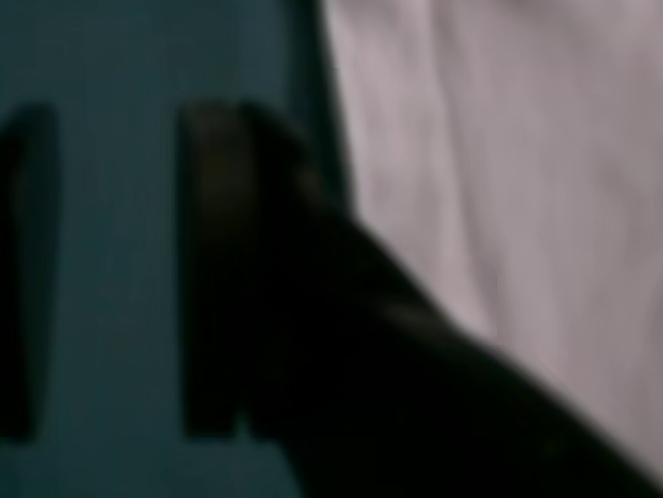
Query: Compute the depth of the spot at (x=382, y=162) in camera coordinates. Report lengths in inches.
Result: Approx. 8.0 inches.
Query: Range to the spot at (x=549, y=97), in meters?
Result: Approx. 0.221 meters.
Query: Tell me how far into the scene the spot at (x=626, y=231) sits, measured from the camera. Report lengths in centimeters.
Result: Approx. 22.5 centimeters.
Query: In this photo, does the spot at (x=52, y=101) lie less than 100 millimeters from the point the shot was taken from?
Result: No.
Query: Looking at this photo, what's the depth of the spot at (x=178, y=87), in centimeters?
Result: Approx. 18.8 centimeters.
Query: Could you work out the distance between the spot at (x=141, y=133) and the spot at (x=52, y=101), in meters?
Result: Approx. 0.023 meters.
